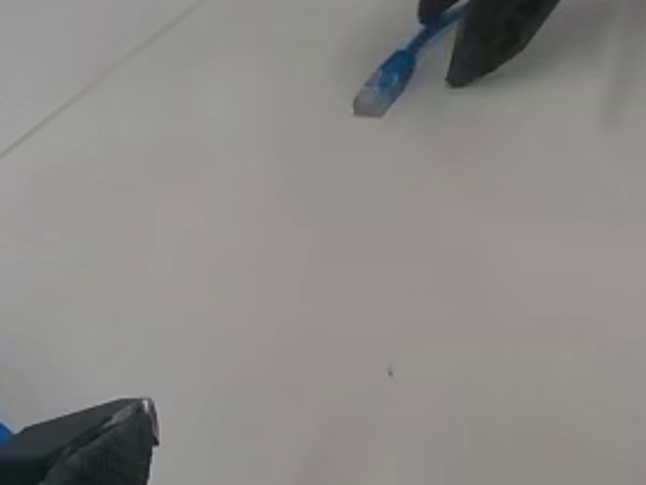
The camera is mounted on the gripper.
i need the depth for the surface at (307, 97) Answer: 0.373 m
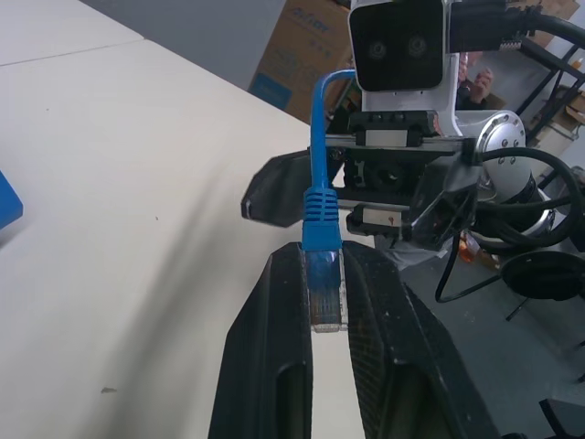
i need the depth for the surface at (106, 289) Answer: 0.196 m
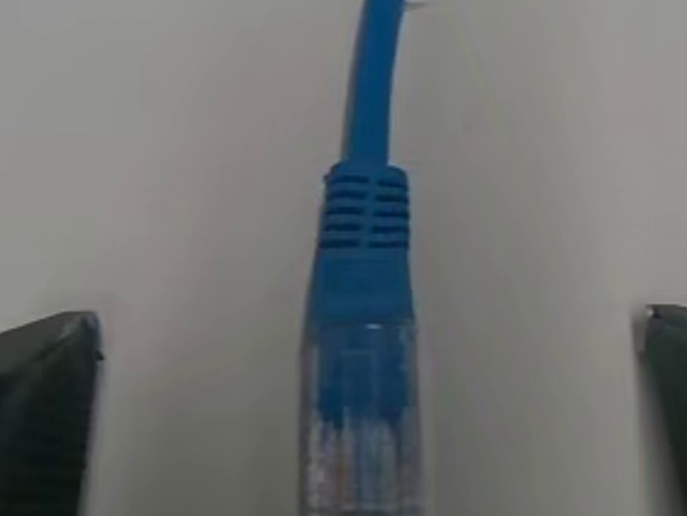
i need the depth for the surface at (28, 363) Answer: 0.082 m
